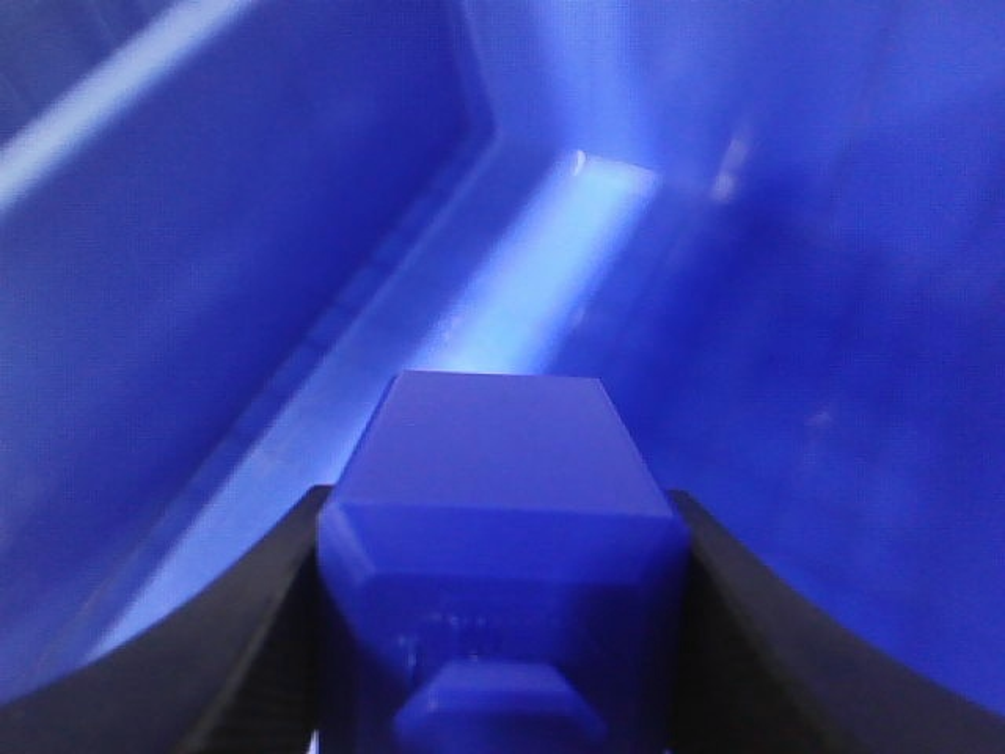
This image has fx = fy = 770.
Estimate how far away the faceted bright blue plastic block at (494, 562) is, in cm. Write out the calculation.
Actual size ~ 4.3 cm
Opposite edges: (321, 563), (685, 561)
Size in the image = sqrt((685 - 321)**2 + (563 - 561)**2) = 364 px
Distance from the camera = focal length * actual size / size in the image = 770 * 4.3 / 364 = 9.1 cm
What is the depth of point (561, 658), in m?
0.089
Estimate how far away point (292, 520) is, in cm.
10.4
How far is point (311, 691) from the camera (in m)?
0.095
